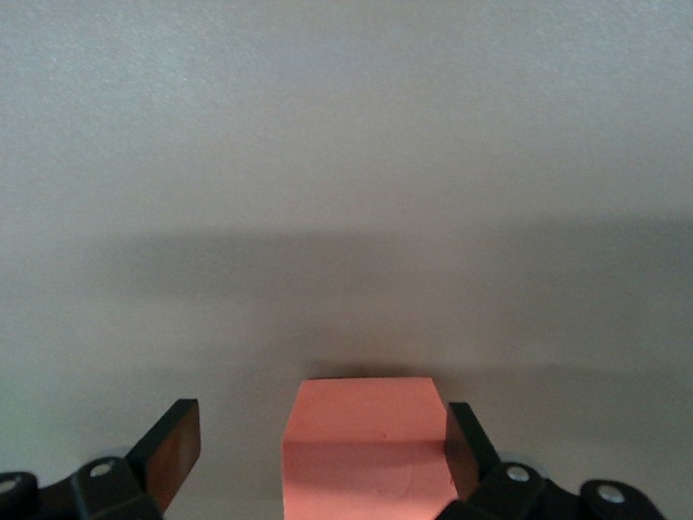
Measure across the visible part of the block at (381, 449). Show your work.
Actual size: about 5.6 cm
Edges: (283, 449), (444, 449)
Size in the image = 444 - 283 = 161 px
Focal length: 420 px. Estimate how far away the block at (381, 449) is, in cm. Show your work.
Depth = focal length * actual size / size in the image = 420 * 5.6 / 161 = 14.6 cm
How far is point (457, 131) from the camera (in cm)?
16.7
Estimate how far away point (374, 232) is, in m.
0.18
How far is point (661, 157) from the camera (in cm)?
16.2
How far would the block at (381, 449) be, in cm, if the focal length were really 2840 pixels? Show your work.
Depth = focal length * actual size / size in the image = 2840 * 5.6 / 161 = 98.8 cm
